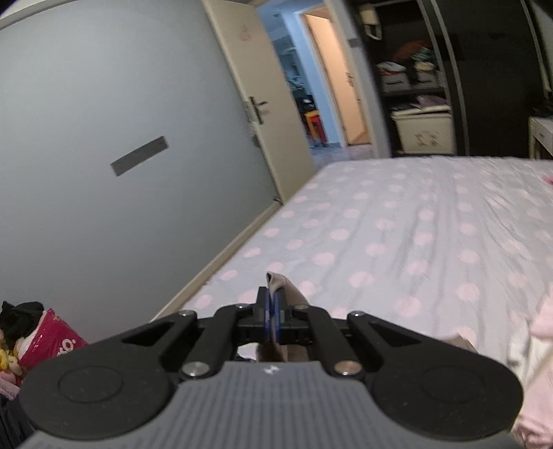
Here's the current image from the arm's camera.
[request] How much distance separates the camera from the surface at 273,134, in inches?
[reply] Around 86.8 inches.
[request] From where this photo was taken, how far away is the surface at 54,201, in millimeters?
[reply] It's 1098 millimeters away.
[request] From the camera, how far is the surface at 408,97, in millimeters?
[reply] Its depth is about 1962 millimeters.
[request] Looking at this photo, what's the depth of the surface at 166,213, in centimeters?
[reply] Somewhere near 164.8 centimeters.
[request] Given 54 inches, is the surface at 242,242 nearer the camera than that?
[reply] no
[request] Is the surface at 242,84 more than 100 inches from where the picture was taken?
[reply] no
